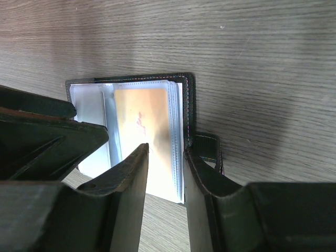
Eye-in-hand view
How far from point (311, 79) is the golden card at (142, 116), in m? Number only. 0.111
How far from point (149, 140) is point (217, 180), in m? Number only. 0.087
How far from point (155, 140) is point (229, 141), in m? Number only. 0.056
